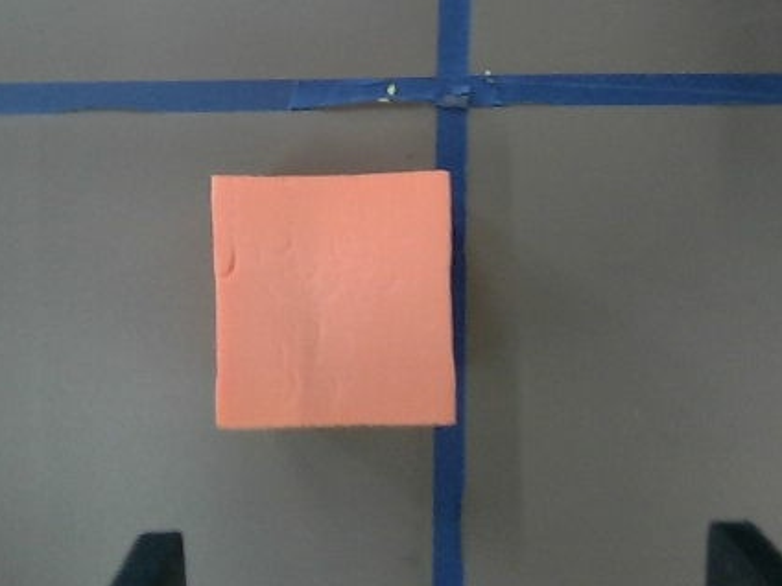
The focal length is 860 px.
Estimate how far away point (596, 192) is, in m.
0.266
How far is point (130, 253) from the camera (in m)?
0.263
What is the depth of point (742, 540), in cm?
13.6
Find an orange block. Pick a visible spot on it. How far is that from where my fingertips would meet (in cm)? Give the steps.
Where the fingertips would meet: at (439, 544), depth: about 16.0 cm
Orange block: at (329, 264), depth: about 21.7 cm
Forward = object depth - fingertip depth = 21.7 - 16.0 = 5.7 cm
Right of the fingertips: about -2.4 cm
Down from the fingertips: about -5.0 cm
Straight-line distance = sqrt(forward^2 + right^2 + down^2) = sqrt(5.7^2 + (-2.4)^2 + (-5.0)^2) = 8.0 cm
